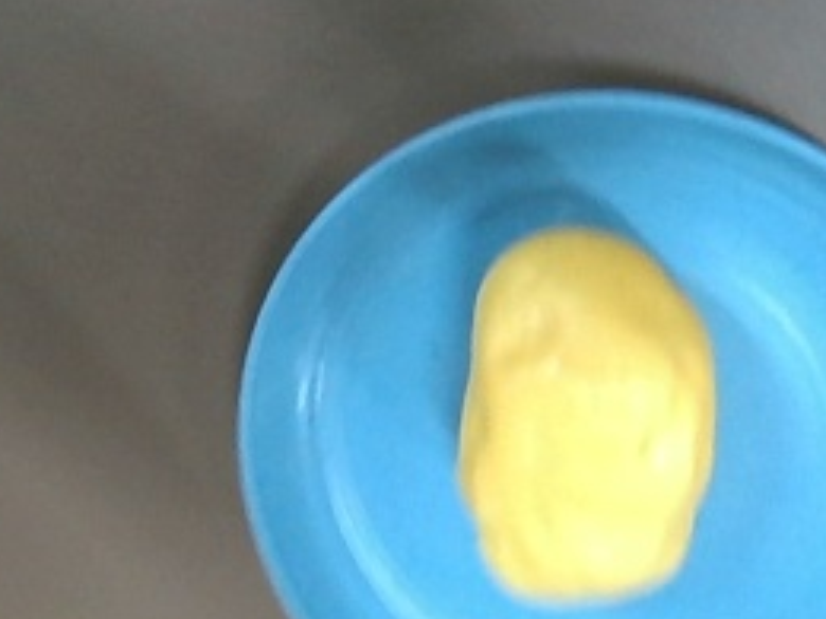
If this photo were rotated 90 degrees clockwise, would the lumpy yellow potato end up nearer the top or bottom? Bottom.
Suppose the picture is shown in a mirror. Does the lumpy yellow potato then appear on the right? No.
